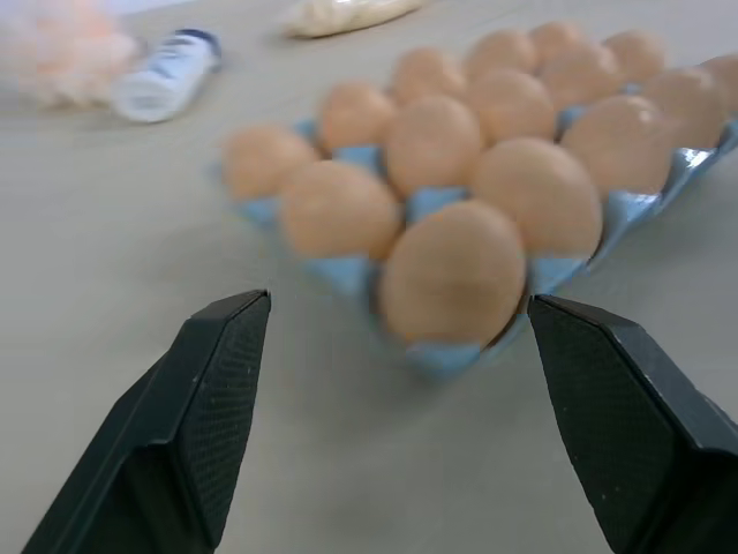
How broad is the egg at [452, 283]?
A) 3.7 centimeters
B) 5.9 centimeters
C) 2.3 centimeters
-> A
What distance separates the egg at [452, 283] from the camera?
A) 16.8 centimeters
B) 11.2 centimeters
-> B
